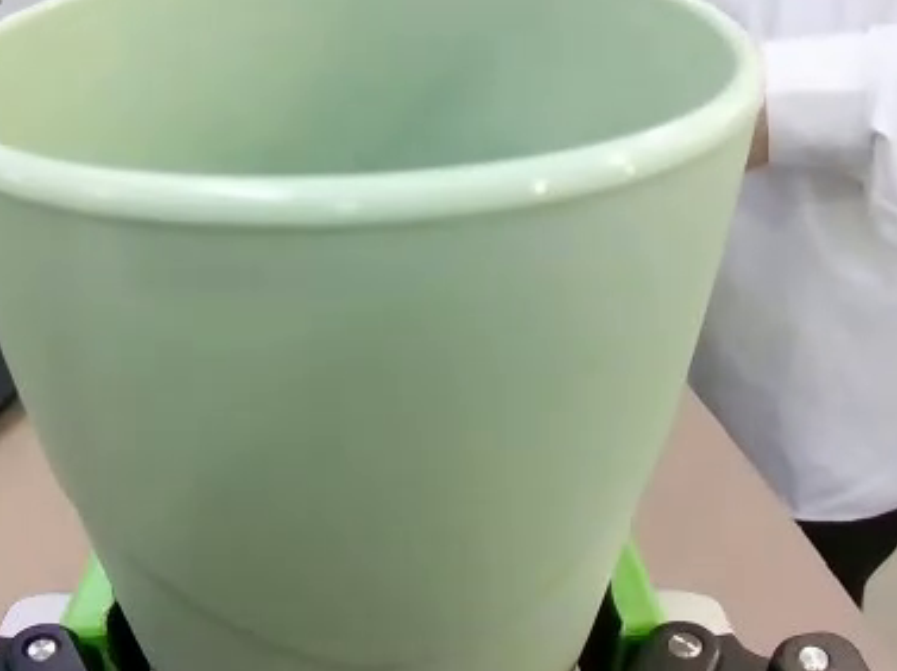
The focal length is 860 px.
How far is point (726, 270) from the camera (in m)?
0.589
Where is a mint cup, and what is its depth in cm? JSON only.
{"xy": [341, 234], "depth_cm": 5.0}
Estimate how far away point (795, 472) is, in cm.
57.4
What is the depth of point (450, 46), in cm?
11.1
